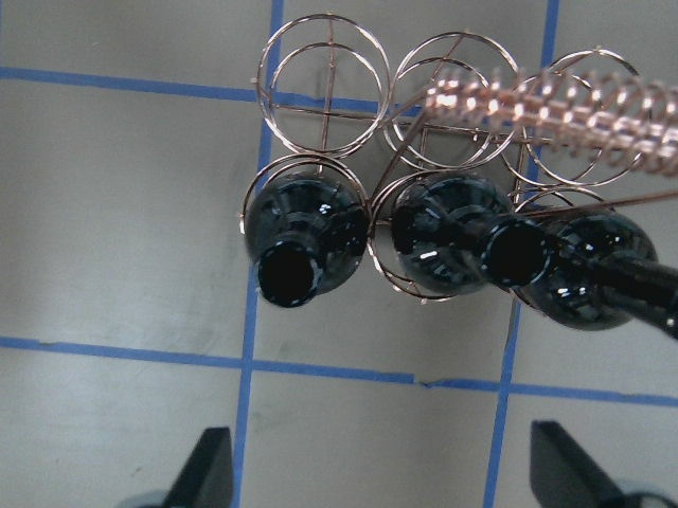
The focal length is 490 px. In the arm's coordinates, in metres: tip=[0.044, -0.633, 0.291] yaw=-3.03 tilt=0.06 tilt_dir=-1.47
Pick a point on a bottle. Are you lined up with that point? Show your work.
Bottle: pixel (460, 237)
Spot straight below the gripper: (355, 306)
Gap right in the picture ~ 0.046 m
Gap up in the picture ~ 0.063 m
Picture right, in the arm's axes = (cos(yaw), sin(yaw)) = (cos(-3.03), sin(-3.03)) = (-0.994, -0.111)
Picture up, in the arm's axes = (-sin(yaw), cos(yaw)) = (0.111, -0.994)
Move = gap right * picture right + gap up * picture up = 0.046 * (-0.994, -0.111) + 0.063 * (0.111, -0.994) = (-0.039, -0.068) m
Target = tip + move = (0.044, -0.633) + (-0.039, -0.068) = (0.005, -0.701) m
Length of the move = sqrt((-0.039)**2 + (-0.068)**2) = 0.078 m
Lined up (within 0.02 m)? 0.078 >= 0.02, so no
